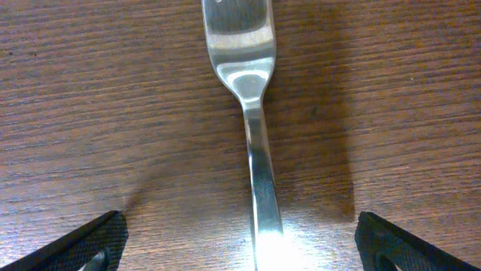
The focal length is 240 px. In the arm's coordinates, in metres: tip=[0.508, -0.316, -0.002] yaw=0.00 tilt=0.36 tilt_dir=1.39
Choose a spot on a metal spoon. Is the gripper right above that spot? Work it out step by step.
Metal spoon: at (252, 150)
Where the gripper would land: (236, 217)
Offset right in the image ≈ 0.005 m
Offset up in the image ≈ 0.029 m
Image right, in the arm's axes = (cos(yaw), sin(yaw)) = (cos(0.00), sin(0.00)) = (1.000, 0.000)
Image up, in the arm's axes = (-sin(yaw), cos(yaw)) = (0.000, 1.000)
Move = offset right × image right + offset up × image up = 0.005 × (1.000, 0.000) + 0.029 × (0.000, 1.000) = (0.005, 0.029) m
Target = tip + move = (0.508, -0.316) + (0.005, 0.029) = (0.513, -0.287) m
Length of the move = √(0.005² + 0.029²) = 0.029 m
Lined up (within 0.02 m)? 0.029 ≥ 0.02, so no
